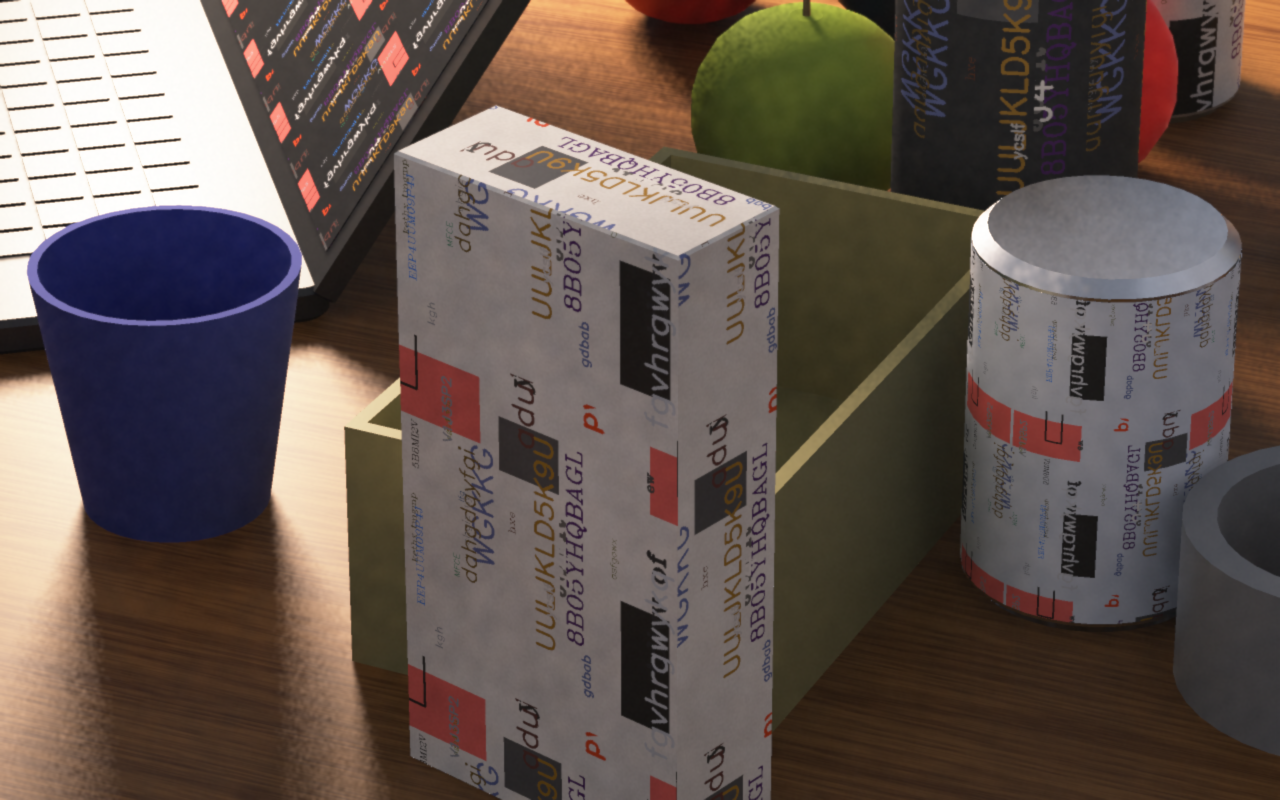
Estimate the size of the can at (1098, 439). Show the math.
True span: about 12.8 cm
Edge pixels: (1091, 631), (1109, 176)
Span in pixels = sqrt((1109 - 1091)^2 + (631 - 176)^2) = 455 px
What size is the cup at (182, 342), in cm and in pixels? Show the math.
True span: about 10.0 cm
Edge pixels: (149, 206), (229, 531)
Span in pixels = sqrt((229 - 149)^2 + (531 - 206)^2) = 335 px
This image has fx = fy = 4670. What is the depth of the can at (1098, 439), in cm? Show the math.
Distance from the camera = focal length * true span / span in pixels = 4670 * 12.8 / 455 = 131.4 cm
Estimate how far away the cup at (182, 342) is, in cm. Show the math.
Distance from the camera = focal length * true span / span in pixels = 4670 * 10.0 / 335 = 139.4 cm
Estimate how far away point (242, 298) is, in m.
1.374
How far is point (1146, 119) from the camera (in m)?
1.530
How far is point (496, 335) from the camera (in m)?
1.164
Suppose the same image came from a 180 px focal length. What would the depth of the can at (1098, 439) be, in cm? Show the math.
Distance from the camera = focal length * true span / span in pixels = 180 * 12.8 / 455 = 5.1 cm
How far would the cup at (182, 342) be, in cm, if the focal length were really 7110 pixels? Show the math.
Distance from the camera = focal length * true span / span in pixels = 7110 * 10.0 / 335 = 212.2 cm
